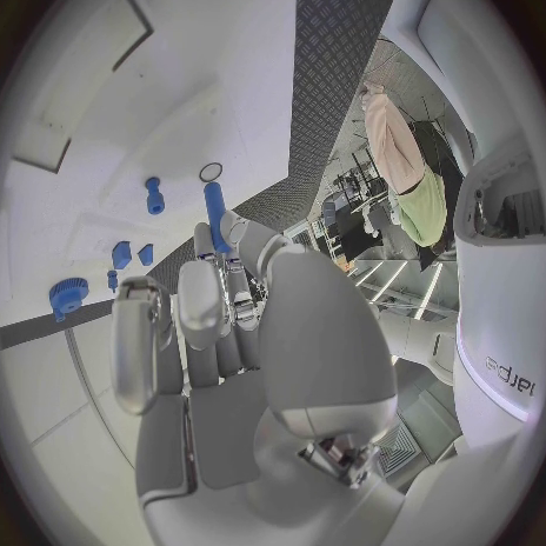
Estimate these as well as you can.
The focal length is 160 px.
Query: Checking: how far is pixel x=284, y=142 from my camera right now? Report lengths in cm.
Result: 14.6 centimetres
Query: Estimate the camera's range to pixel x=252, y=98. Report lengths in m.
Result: 0.082 metres
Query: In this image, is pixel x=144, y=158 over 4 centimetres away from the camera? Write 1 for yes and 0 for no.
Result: 1
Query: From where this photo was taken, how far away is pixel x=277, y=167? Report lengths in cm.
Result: 18.3 centimetres
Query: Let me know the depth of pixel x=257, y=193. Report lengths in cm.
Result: 22.0 centimetres
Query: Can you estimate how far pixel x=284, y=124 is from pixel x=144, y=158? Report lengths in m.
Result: 0.116 metres
